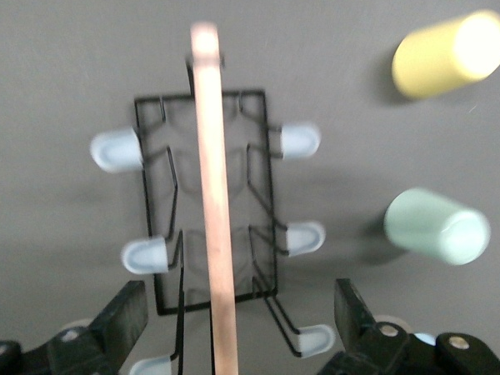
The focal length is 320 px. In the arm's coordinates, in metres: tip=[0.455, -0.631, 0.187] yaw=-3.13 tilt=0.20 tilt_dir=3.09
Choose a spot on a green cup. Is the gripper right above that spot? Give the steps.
Green cup: pixel (428, 224)
Going straight down, the gripper lands at: (234, 278)
Offset right in the image ≈ 0.212 m
Offset up in the image ≈ -0.005 m, ignoring height (the point only appears above the landing spot because of the viewpoint)
Image right, in the arm's axes = (cos(yaw), sin(yaw)) = (cos(-3.13), sin(-3.13)) = (-1.000, -0.012)
Image up, in the arm's axes = (-sin(yaw), cos(yaw)) = (0.012, -1.000)
Move = offset right × image right + offset up × image up = 0.212 × (-1.000, -0.012) + (-0.005) × (0.012, -1.000) = (-0.212, 0.002) m
Target = tip + move = (0.455, -0.631) + (-0.212, 0.002) = (0.243, -0.629) m
Distance to move = √((-0.212)² + 0.002²) = 0.212 m
Lined up (within 0.02 m)? 0.212 ≥ 0.02, so no
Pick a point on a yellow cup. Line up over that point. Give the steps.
Yellow cup: pixel (451, 54)
Going straight down, the gripper lands at: (234, 278)
Offset right in the image ≈ 0.216 m
Offset up in the image ≈ 0.160 m
Image right, in the arm's axes = (cos(yaw), sin(yaw)) = (cos(-3.13), sin(-3.13)) = (-1.000, -0.012)
Image up, in the arm's axes = (-sin(yaw), cos(yaw)) = (0.012, -1.000)
Move = offset right × image right + offset up × image up = 0.216 × (-1.000, -0.012) + 0.160 × (0.012, -1.000) = (-0.214, -0.163) m
Target = tip + move = (0.455, -0.631) + (-0.214, -0.163) = (0.241, -0.794) m
Distance to move = √((-0.214)² + (-0.163)²) = 0.269 m
Lined up before the move (within 0.02 m)? 0.269 ≥ 0.02, so no
